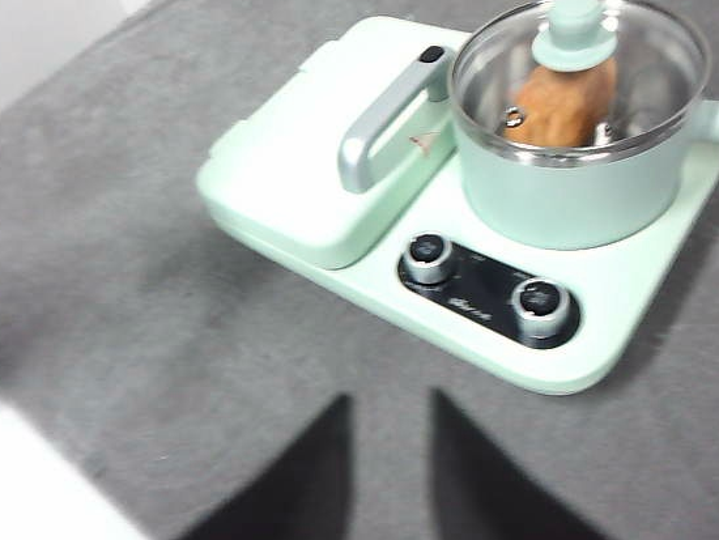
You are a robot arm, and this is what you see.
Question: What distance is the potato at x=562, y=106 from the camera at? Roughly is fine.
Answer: Roughly 37 centimetres.

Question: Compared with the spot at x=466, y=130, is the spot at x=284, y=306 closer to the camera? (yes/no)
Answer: No.

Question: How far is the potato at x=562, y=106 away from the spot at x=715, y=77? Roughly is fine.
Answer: Roughly 27 centimetres.

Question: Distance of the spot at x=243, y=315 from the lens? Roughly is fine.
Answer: Roughly 50 centimetres.

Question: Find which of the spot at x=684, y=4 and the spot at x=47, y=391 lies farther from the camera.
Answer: The spot at x=684, y=4.

